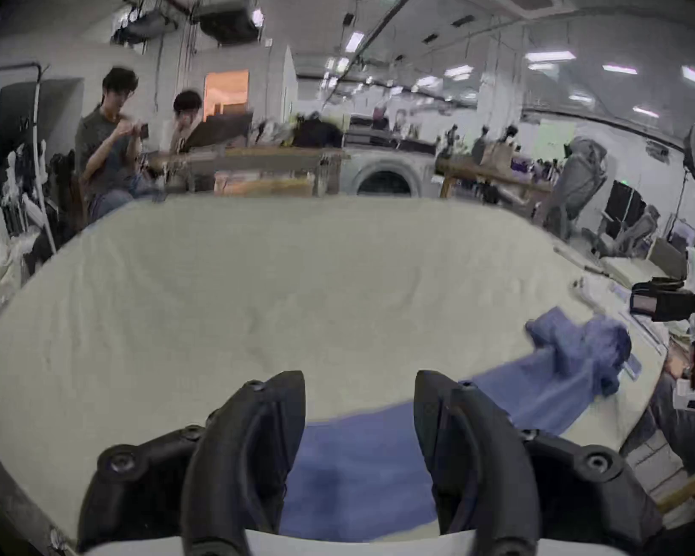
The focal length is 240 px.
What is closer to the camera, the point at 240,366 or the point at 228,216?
the point at 240,366

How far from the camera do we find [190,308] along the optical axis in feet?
1.097

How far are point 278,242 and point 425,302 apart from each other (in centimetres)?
35.6

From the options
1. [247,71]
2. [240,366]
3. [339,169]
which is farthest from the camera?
[247,71]

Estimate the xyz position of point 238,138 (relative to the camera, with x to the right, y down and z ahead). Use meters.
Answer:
(-0.630, -0.791, 1.150)

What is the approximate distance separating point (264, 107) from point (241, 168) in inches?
203.33

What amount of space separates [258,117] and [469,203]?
562.5 cm

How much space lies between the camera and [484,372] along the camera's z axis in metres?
0.276

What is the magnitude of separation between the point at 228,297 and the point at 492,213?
1.189 m

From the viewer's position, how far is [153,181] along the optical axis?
107.6 centimetres

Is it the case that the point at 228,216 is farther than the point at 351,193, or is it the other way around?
the point at 351,193

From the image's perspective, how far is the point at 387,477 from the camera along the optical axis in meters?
0.177

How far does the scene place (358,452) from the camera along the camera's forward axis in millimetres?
198

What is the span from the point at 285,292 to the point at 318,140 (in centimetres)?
100.0

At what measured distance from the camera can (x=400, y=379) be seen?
0.275 metres

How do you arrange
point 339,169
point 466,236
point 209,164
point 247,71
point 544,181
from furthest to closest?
point 247,71
point 544,181
point 339,169
point 209,164
point 466,236

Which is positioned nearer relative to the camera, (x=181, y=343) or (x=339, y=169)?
(x=181, y=343)

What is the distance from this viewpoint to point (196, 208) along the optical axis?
73.5cm

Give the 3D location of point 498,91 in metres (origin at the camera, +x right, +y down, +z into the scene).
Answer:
(3.837, -4.753, 4.145)

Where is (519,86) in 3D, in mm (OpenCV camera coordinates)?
(4574, -5064, 3956)

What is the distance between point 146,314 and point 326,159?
1.027 meters

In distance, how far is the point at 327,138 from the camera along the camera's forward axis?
3.639 feet

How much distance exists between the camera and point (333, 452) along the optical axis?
197 mm
